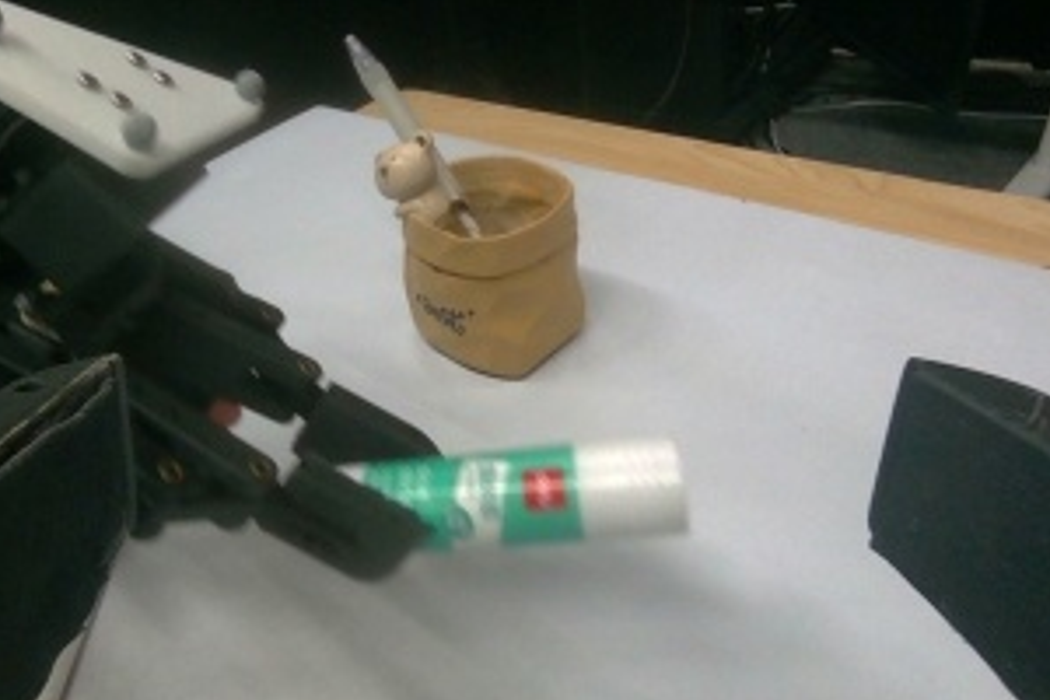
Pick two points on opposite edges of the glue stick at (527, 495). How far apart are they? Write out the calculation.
Actual size ≈ 6.8 cm
Endpoints: (408, 507), (683, 481)
Apparent size = √((683 - 408)² + (507 - 481)²) = 276 px
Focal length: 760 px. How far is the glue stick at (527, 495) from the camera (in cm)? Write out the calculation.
Depth = focal length · actual size / apparent size = 760 · 6.8 / 276 = 18.7 cm
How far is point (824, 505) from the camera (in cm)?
26.5
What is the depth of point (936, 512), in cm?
8.1
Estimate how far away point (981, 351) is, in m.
0.31
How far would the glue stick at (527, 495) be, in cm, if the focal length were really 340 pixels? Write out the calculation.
Depth = focal length · actual size / apparent size = 340 · 6.8 / 276 = 8.4 cm
